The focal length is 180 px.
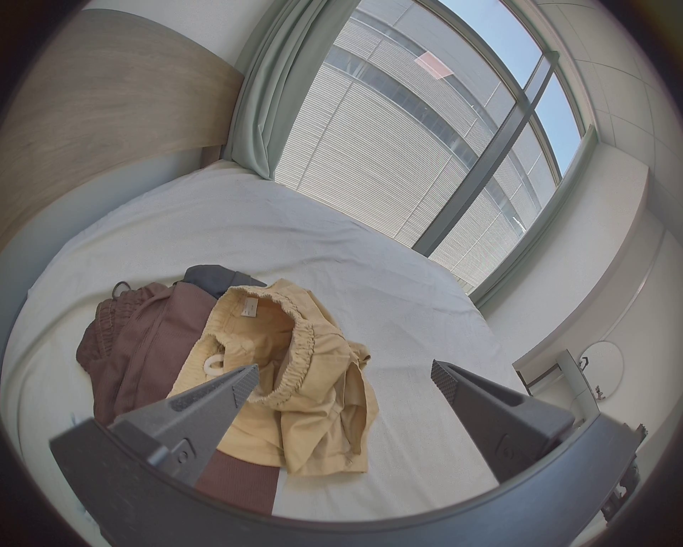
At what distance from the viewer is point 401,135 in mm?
974

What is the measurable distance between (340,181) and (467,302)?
1213mm

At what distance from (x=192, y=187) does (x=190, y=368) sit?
2.070 feet

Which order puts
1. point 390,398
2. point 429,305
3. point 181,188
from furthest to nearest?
point 429,305, point 181,188, point 390,398

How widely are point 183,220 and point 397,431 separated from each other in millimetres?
694

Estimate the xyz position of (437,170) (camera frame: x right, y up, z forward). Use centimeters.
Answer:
(70.2, 75.7, 115.2)

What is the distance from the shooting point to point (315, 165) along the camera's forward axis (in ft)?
3.38

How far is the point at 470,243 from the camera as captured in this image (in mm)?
1480

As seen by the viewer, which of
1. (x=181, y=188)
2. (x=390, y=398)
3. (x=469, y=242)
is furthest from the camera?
(x=469, y=242)

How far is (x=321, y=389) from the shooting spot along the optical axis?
0.613ft

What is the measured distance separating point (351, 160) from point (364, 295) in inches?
35.73

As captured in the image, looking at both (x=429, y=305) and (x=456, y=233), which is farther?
(x=456, y=233)

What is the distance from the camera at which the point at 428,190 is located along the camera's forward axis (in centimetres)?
124.2

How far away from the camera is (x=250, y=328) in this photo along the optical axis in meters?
0.26

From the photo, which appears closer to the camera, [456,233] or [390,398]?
[390,398]

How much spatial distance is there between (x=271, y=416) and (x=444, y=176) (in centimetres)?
160.7

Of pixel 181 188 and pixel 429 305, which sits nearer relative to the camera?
pixel 181 188

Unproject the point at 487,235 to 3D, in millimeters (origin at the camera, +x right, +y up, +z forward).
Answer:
(1378, 362, 1442)

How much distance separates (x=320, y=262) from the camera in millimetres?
571

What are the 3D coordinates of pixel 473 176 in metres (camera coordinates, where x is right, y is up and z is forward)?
(1.027, 0.757, 1.136)

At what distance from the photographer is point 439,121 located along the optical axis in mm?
927

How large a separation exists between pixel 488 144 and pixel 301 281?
1.75 metres

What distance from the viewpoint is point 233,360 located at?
0.19 meters
